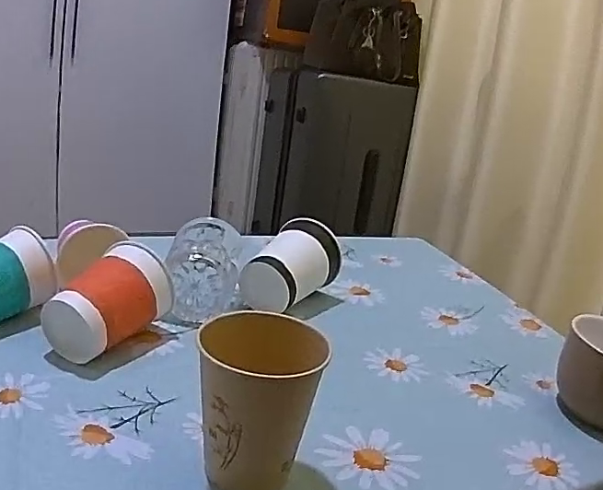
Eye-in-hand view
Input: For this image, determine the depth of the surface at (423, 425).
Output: 0.39 meters
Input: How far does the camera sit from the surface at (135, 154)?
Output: 1.72 meters
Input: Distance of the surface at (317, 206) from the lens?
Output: 1.45 meters
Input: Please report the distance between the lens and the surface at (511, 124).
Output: 1.26 meters
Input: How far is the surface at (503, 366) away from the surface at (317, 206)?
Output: 0.99 meters
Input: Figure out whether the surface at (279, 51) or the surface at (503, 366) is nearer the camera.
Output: The surface at (503, 366)
